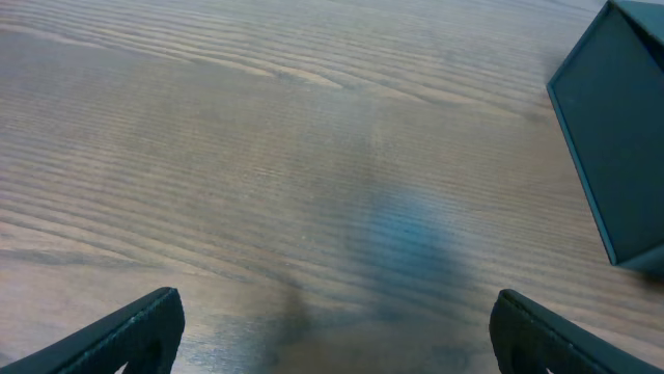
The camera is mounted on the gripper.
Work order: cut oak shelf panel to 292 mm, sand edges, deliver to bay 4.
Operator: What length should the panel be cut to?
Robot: 292 mm
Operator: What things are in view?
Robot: A wood-grain tabletop, a dark teal box-like object and two black gripper fingers are in view.
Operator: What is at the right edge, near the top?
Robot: It is a dark teal, box-like object with straight edges, partly cut off by the frame.
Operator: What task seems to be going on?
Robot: The open gripper is over a mostly bare part of the table, but the photo doesn't show what the task is.
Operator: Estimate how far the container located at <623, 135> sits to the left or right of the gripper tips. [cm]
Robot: 19.4 centimeters right
